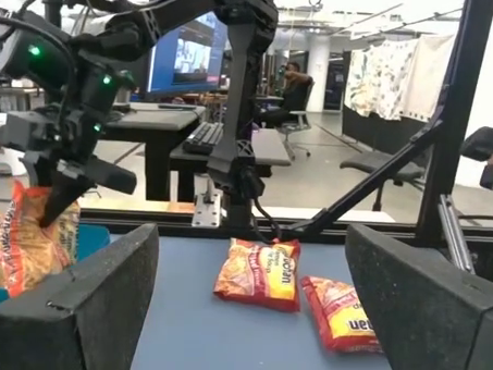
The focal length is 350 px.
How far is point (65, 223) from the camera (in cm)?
43.3
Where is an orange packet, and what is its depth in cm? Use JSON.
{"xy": [256, 281], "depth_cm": 46.7}
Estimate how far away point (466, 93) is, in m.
0.573
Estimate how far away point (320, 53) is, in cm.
435.5
